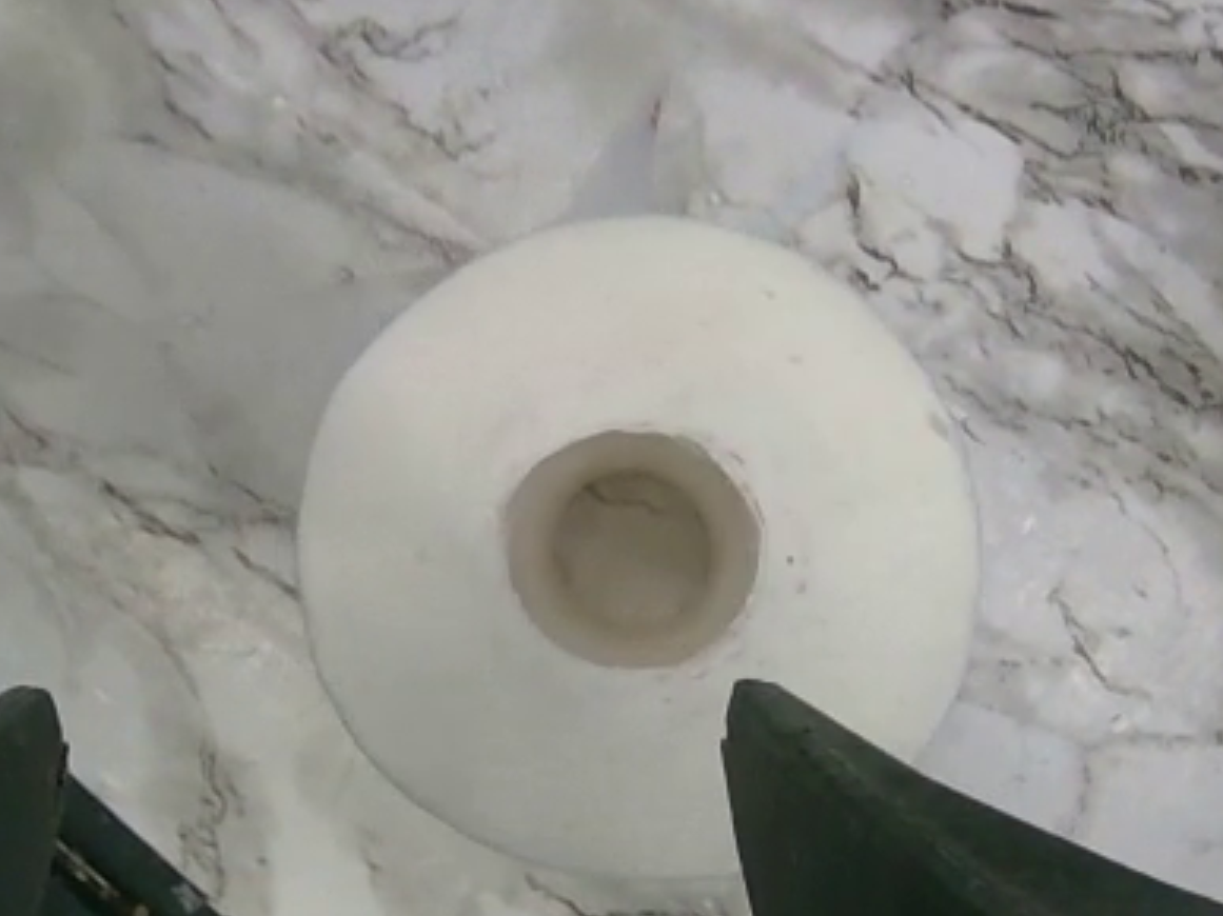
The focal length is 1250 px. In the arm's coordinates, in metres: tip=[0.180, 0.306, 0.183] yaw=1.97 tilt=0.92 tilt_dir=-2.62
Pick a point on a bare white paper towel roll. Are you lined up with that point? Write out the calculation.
Bare white paper towel roll: pixel (636, 472)
Where the gripper would land if lowered straight down: (451, 684)
Offset right in the picture ≈ 0.031 m
Offset up in the picture ≈ 0.034 m
Picture right, in the arm's axes = (cos(yaw), sin(yaw)) = (cos(1.97), sin(1.97)) = (-0.389, 0.921)
Picture up, in the arm's axes = (-sin(yaw), cos(yaw)) = (-0.921, -0.389)
Move = offset right × picture right + offset up × picture up = 0.031 × (-0.389, 0.921) + 0.034 × (-0.921, -0.389) = (-0.043, 0.015) m
New position = tip + move = (0.180, 0.306) + (-0.043, 0.015) = (0.137, 0.321) m
Length of the move = √((-0.043)² + 0.015²) = 0.046 m
Lined up (within 0.02 m)? 0.046 ≥ 0.02, so no
